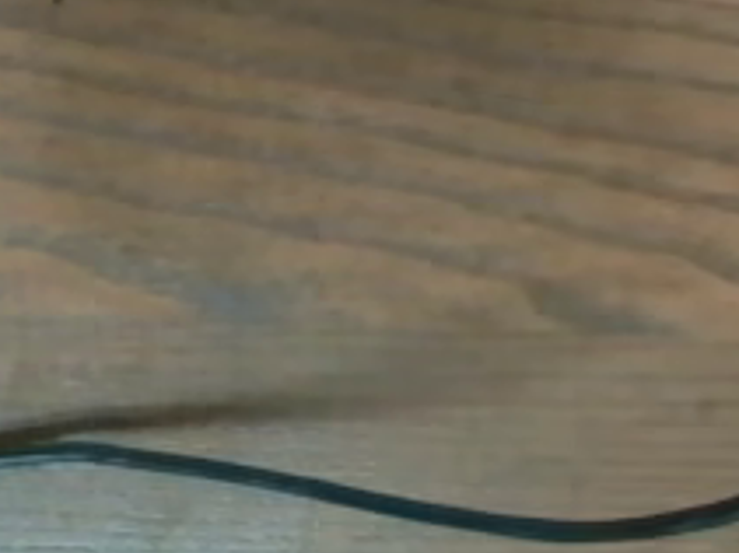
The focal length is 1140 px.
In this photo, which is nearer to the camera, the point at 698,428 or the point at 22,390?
the point at 22,390

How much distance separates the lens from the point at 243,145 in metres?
0.27

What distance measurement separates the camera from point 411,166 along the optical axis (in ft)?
0.90

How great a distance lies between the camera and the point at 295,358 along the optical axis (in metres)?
0.27

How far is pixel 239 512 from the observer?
0.26m

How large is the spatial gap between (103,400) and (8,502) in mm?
31

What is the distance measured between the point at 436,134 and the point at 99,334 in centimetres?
9.2

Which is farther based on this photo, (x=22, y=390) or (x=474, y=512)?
(x=474, y=512)

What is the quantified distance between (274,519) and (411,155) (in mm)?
92

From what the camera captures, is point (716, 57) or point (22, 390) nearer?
point (22, 390)

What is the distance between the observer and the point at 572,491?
280mm

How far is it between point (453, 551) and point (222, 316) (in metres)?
0.08

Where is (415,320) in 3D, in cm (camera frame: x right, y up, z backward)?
(1.1, -1.1, -27.3)

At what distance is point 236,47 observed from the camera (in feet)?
0.87

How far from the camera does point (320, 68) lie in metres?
0.27

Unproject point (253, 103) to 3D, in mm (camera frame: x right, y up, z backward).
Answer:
(-27, 39, -267)

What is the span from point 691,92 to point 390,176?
0.08 meters

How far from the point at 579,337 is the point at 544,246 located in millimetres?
24

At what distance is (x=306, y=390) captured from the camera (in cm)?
26.7

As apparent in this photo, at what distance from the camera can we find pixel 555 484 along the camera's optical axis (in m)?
0.28

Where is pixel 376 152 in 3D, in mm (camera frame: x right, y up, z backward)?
(1, 29, -272)
